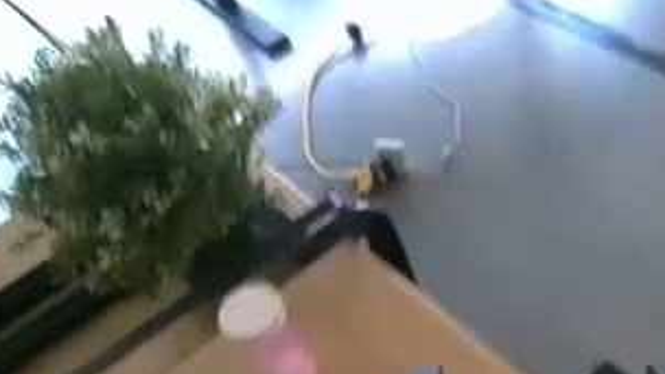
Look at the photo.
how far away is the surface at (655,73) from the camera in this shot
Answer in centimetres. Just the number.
188.9

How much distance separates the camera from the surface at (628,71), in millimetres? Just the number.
1928

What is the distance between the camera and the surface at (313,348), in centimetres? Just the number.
36.3

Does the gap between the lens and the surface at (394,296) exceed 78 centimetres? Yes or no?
no

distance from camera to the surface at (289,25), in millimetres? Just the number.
2576

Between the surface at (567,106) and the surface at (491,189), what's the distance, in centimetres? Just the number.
36.3

